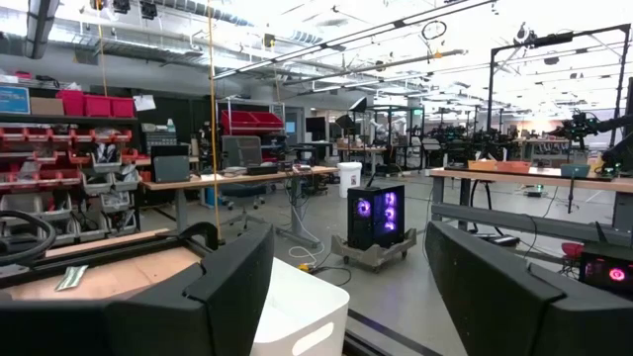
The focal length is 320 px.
Q: Give me the depth of the spot at (257, 158). [metres] No need to be exact.
A: 2.8 m
Q: What distance separates the spot at (397, 278) from the camera (metres)? No need to be exact.
A: 2.3 m
Q: The spot at (484, 72) or the spot at (10, 122): which one is nearer the camera?
A: The spot at (10, 122)
Q: If I'm looking through this camera, how far away is the spot at (150, 245) (metres)? No need to be exact.
A: 0.8 m
Q: how far away is the spot at (397, 278) from the spot at (257, 158)
[metres] No need to be exact.
A: 1.5 m
